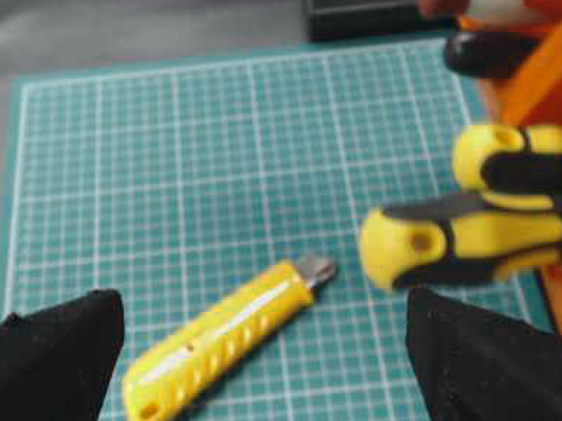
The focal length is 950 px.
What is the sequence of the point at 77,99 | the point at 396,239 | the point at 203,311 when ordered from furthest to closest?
the point at 77,99
the point at 203,311
the point at 396,239

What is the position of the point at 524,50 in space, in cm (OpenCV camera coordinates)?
(9.2, -6.0, 36.5)

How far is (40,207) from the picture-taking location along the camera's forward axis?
0.546 metres

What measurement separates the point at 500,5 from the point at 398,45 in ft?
0.752

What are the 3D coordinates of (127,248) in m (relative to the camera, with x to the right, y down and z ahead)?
(-0.086, 0.021, 0.526)

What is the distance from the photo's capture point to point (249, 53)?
61.4 cm

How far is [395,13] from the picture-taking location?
24.19 inches

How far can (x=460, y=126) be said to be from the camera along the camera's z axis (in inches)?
22.32

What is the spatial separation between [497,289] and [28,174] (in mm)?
279

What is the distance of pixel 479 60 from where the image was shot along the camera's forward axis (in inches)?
14.30

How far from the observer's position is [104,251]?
52.5 cm

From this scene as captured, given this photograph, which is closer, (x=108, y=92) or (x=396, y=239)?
(x=396, y=239)

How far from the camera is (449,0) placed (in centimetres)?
38.2

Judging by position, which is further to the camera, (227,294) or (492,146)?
(227,294)

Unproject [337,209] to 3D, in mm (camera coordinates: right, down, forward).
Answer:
(31, -1, 533)

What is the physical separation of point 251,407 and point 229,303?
5.4 cm

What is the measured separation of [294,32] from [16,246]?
22.8 centimetres

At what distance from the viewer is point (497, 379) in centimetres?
11.5

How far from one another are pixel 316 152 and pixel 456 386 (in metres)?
0.434

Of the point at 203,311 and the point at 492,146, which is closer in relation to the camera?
the point at 492,146

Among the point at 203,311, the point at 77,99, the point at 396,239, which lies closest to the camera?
the point at 396,239

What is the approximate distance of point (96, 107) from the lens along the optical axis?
1.945ft

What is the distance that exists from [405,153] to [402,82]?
0.189 feet
